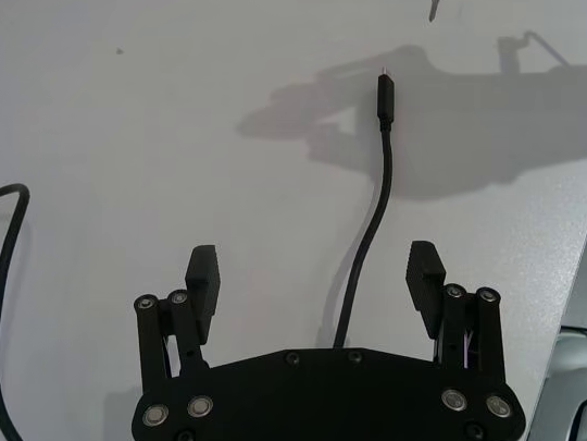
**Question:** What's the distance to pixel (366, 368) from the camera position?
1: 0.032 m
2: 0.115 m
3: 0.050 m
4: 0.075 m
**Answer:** 2

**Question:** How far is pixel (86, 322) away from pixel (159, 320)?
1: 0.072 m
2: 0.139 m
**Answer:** 2

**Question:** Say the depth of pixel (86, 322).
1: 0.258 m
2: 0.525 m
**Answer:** 1

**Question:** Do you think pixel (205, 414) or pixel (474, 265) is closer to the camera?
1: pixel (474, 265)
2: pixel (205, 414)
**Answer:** 2

